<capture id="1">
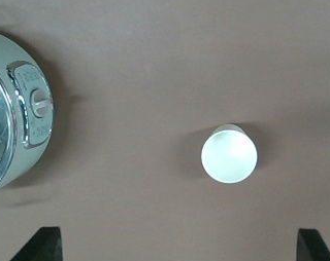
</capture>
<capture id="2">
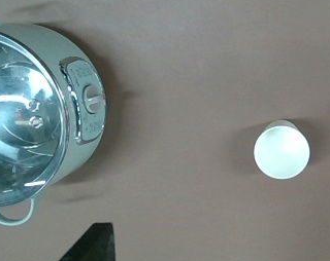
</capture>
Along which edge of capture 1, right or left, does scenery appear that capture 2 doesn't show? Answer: right
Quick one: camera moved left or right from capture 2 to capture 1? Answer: right
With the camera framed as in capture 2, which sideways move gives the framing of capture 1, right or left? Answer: right
